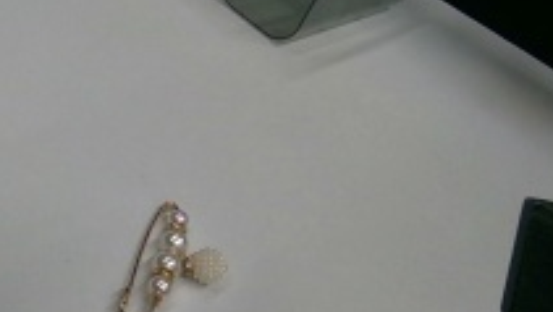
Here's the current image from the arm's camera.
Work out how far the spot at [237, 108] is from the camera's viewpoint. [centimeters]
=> 28.1 centimeters
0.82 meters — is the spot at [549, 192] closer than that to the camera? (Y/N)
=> Y
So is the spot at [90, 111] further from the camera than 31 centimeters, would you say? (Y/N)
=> N
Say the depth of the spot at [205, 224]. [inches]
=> 8.4 inches
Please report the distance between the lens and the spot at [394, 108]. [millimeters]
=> 362 millimeters
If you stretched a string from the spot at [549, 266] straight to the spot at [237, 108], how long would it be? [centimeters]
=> 20.6 centimeters
